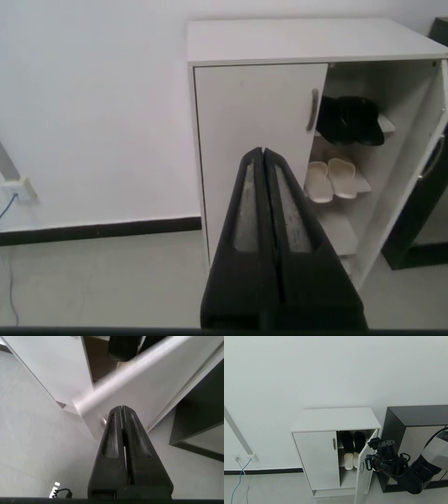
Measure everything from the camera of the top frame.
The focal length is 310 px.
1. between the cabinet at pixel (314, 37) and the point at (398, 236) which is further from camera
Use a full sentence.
In terms of distance to the camera, between the cabinet at pixel (314, 37) and the point at (398, 236) the larger belongs to the point at (398, 236).
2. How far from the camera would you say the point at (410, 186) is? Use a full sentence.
Measured from the camera, the point at (410, 186) is 672 millimetres away.
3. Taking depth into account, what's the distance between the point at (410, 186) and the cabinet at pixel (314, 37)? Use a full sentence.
The distance separating the point at (410, 186) and the cabinet at pixel (314, 37) is roughly 390 millimetres.
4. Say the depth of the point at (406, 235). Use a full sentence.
The camera sees the point at (406, 235) at a depth of 896 millimetres.
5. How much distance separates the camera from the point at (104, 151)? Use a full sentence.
The camera sees the point at (104, 151) at a depth of 904 millimetres.
